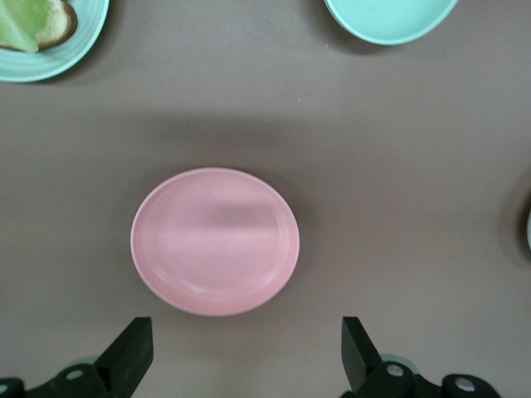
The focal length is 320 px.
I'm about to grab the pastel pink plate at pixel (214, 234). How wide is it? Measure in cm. 19.6
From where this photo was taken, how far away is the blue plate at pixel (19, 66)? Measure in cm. 30.3
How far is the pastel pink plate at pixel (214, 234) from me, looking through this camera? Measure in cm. 40.1
